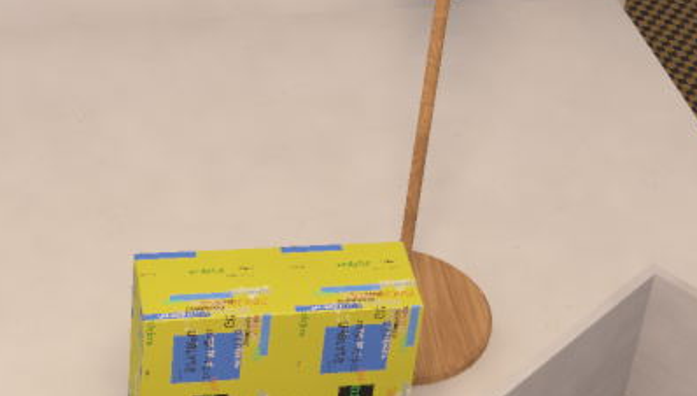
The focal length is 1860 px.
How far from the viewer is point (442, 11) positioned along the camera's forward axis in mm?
1207

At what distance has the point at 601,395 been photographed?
4.244 feet

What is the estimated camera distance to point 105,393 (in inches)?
50.91

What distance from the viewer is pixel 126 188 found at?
4.833 ft

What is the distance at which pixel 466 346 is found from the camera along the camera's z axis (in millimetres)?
1344

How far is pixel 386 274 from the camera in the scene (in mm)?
1074

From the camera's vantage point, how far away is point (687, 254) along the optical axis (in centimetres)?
147.5

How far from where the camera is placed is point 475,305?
1.380 m

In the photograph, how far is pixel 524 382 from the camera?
1169 mm
